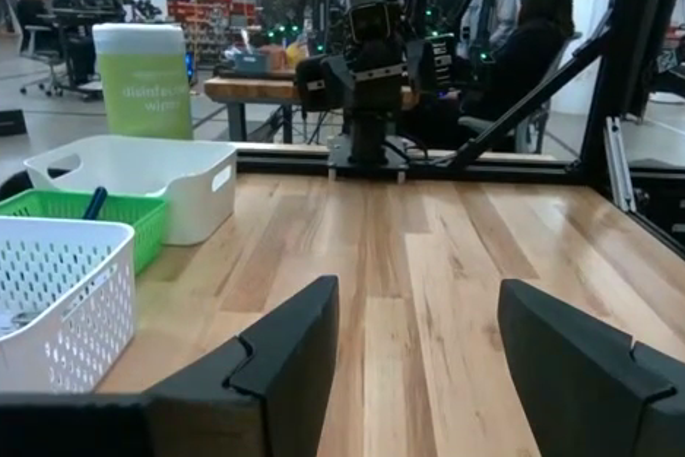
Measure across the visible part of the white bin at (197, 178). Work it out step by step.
Real size ≈ 20.3 cm
Opposite edges: (34, 183), (234, 195)
Size in pixels = sqrt((234 - 34)^2 + (195 - 183)^2) = 200 px
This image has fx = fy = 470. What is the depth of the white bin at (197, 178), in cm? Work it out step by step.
Depth = focal length * real size / size in pixels = 470 * 20.3 / 200 = 47.7 cm
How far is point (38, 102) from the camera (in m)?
3.477
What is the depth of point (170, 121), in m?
0.617
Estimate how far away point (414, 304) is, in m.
0.379
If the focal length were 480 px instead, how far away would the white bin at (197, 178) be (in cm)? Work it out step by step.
Depth = focal length * real size / size in pixels = 480 * 20.3 / 200 = 48.7 cm
